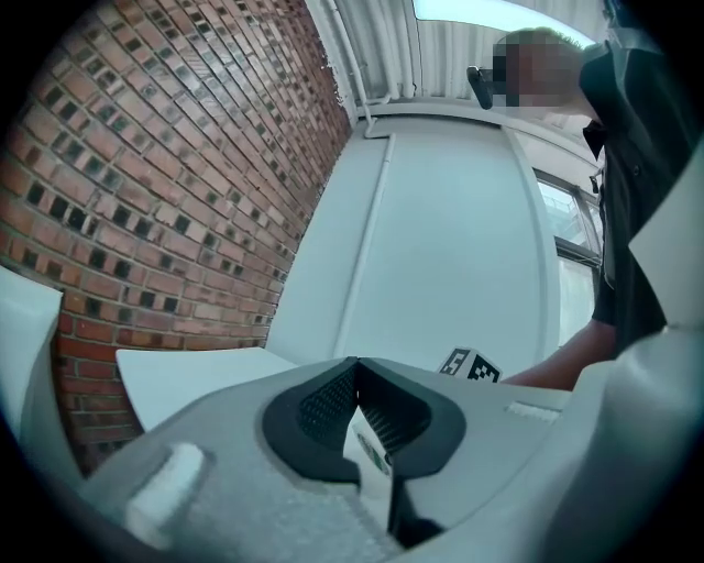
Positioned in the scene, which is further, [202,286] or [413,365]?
[413,365]

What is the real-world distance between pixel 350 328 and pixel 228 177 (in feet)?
2.49

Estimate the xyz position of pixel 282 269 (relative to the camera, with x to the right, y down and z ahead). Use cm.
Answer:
(-37.8, -4.2, 83.1)

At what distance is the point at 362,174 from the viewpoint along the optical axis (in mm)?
974

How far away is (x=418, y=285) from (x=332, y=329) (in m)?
0.43

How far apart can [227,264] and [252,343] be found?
1.350ft

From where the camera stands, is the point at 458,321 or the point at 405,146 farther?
the point at 405,146

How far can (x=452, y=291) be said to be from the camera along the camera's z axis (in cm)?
64.8

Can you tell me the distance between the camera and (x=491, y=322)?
568 millimetres

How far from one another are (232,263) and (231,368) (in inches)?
14.93

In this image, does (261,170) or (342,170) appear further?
(342,170)

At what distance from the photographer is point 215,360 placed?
42.7 cm

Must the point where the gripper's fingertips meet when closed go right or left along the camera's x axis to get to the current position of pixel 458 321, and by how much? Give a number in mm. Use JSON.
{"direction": "right", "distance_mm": 417}

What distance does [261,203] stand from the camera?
615 millimetres

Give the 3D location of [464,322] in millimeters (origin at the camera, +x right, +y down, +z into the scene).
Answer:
(452, 185, 600)

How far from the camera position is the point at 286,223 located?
786mm

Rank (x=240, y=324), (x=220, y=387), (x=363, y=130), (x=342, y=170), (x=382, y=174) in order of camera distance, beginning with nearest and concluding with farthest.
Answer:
(x=220, y=387) → (x=240, y=324) → (x=382, y=174) → (x=342, y=170) → (x=363, y=130)

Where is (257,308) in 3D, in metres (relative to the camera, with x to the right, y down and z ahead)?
(-0.455, 0.144, 0.715)

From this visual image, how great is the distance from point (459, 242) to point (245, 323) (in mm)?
1047

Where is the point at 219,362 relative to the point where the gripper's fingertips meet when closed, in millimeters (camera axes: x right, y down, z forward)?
(-455, 227, 317)

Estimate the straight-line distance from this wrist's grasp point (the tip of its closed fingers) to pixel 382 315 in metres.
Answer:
0.61

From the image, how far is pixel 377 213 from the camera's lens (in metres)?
0.85

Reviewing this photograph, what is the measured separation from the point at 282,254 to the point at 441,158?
3.727 feet

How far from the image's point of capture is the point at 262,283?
28.24 inches

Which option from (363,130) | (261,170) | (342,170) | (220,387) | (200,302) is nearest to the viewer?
(220,387)

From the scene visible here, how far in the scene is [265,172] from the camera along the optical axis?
58.3cm

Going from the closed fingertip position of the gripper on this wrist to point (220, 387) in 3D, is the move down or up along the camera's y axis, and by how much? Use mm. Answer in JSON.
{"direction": "down", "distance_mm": 230}
